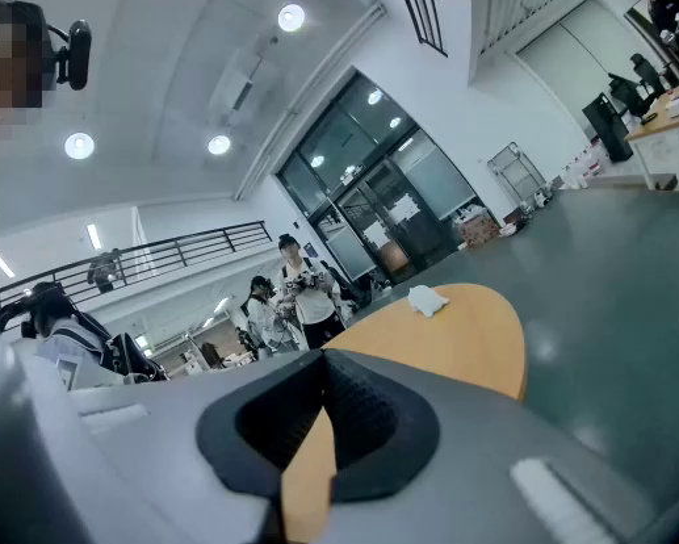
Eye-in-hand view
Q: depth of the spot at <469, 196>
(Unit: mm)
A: Roughly 2401 mm.
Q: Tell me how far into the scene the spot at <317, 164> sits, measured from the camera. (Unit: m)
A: I'd say 3.353 m.
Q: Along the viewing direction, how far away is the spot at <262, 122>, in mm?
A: The depth is 2769 mm.
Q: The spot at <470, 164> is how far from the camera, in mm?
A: About 2089 mm from the camera.
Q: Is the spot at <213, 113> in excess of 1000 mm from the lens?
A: Yes.
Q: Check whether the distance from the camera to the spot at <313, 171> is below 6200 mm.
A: Yes.
